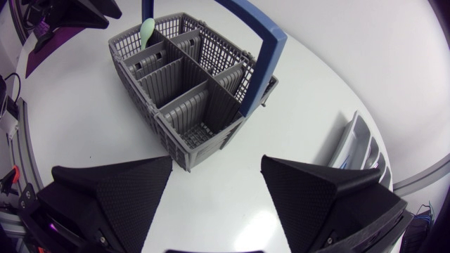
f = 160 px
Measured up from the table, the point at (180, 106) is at 9 cm.
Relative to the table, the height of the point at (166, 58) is 8 cm.
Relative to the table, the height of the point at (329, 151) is 0 cm.
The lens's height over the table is 25 cm.
